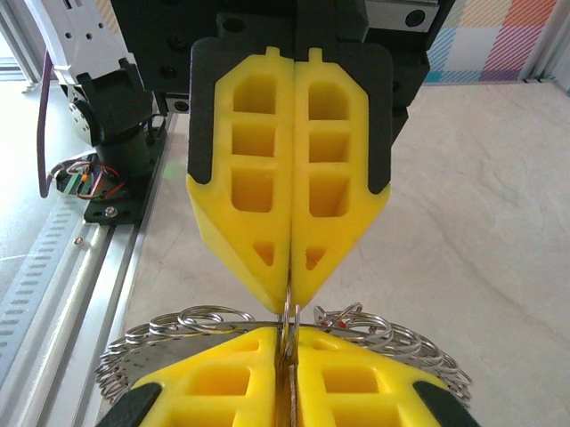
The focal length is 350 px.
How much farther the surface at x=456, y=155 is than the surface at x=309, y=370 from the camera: 0.447m.
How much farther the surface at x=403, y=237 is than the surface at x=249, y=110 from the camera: 0.314m.
